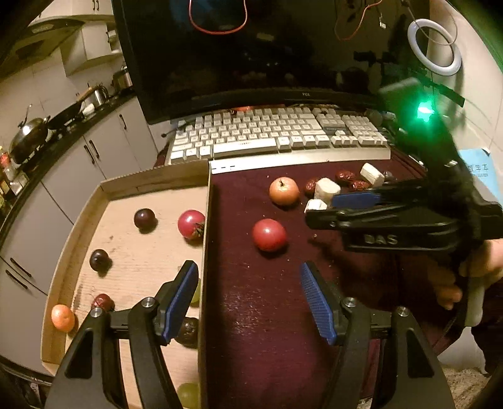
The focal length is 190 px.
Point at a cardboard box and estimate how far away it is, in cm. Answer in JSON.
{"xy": [149, 260], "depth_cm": 18.2}
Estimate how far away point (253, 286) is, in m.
0.164
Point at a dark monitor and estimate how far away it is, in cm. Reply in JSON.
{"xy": [287, 56], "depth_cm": 27.2}
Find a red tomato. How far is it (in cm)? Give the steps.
Pixel: (269, 235)
Edges: (265, 218), (273, 251)
Size in pixels = √((273 - 265)² + (251 - 218)²) = 34 px
Actual size ≈ 3.2 cm
Distance = focal length · actual size / size in pixels = 190 · 3.2 / 34 = 17.9 cm
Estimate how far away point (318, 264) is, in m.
0.172
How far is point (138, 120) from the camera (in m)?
1.187
